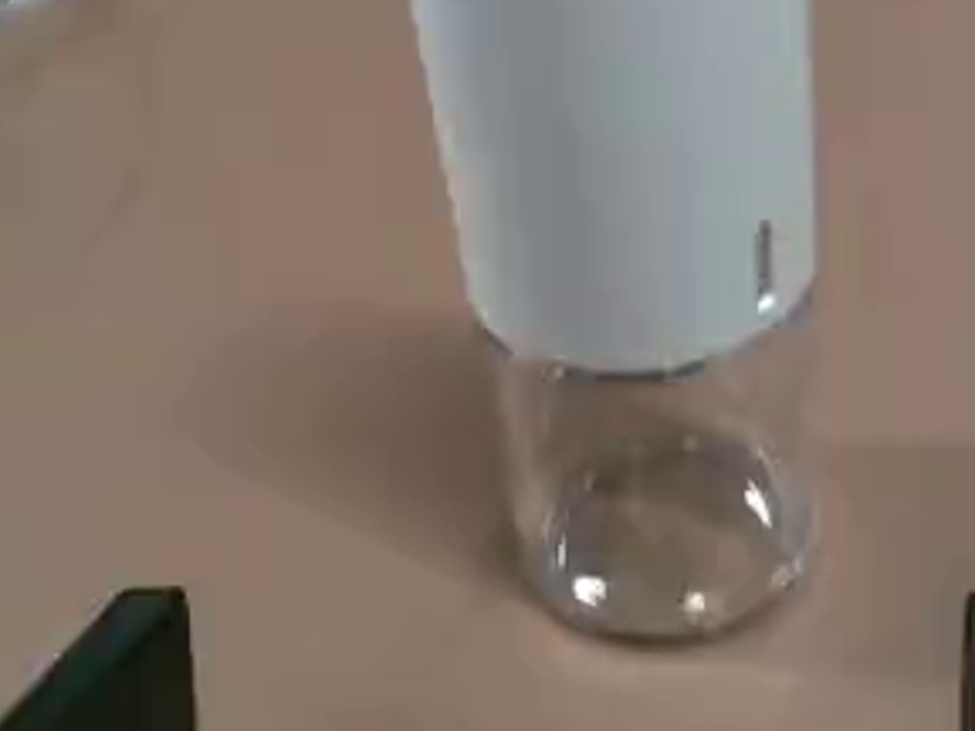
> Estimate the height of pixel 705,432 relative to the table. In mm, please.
It's 47 millimeters up.
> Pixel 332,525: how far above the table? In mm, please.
Its height is 0 millimeters.
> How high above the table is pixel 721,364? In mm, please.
Its height is 61 millimeters.
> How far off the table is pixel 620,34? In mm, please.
It's 125 millimeters up.
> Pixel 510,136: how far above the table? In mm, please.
Its height is 109 millimeters.
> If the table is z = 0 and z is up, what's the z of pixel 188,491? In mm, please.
It's 0 millimeters up.
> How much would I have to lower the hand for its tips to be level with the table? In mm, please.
The drop is 76 millimeters.
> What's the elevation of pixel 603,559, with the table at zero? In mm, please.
It's 18 millimeters up.
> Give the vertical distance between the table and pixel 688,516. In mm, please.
It's 28 millimeters up.
